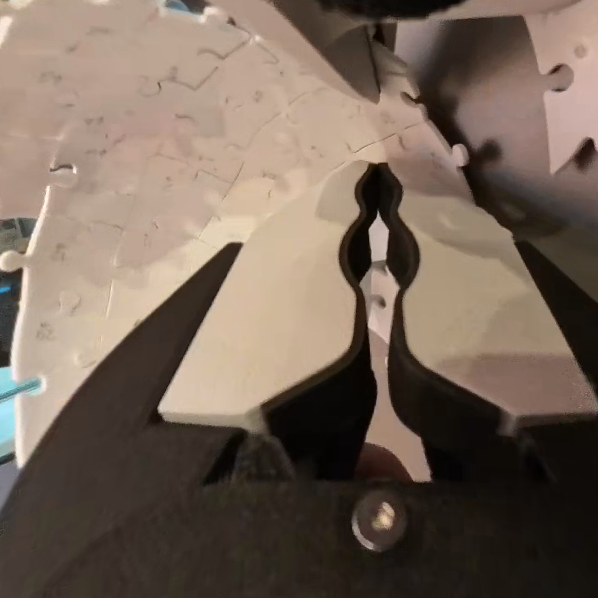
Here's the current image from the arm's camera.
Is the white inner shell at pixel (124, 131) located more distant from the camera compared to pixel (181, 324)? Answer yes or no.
Yes

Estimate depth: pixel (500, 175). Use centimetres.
Roughly 10.2 centimetres.

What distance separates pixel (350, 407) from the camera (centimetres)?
Depth: 7.7 centimetres.

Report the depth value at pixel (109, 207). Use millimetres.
Around 142 millimetres.

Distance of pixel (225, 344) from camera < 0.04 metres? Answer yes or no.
No

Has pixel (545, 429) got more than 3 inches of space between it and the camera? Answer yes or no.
No

